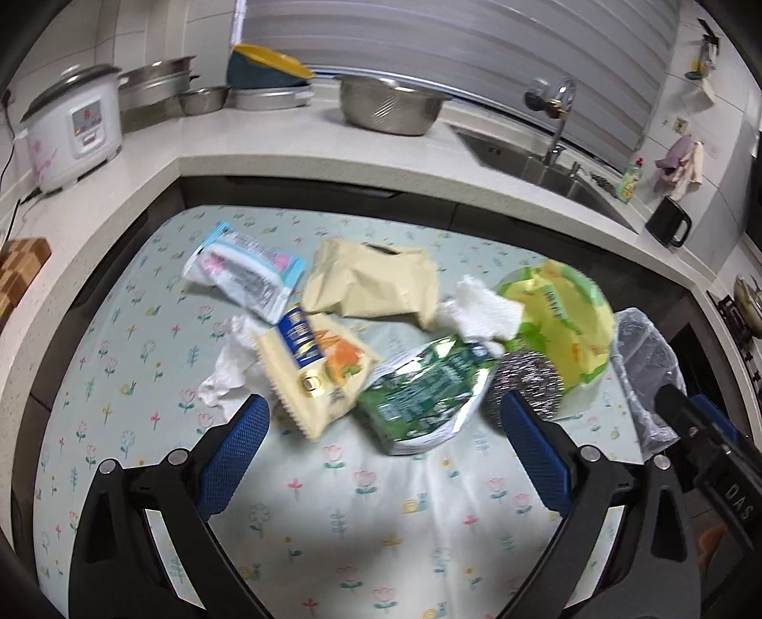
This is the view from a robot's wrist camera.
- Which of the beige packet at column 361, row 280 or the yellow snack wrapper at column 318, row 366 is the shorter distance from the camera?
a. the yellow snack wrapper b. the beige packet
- a
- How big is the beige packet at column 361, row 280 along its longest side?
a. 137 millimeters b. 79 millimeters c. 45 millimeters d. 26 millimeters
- a
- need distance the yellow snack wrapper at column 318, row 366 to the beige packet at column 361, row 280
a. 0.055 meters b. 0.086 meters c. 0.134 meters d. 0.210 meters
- c
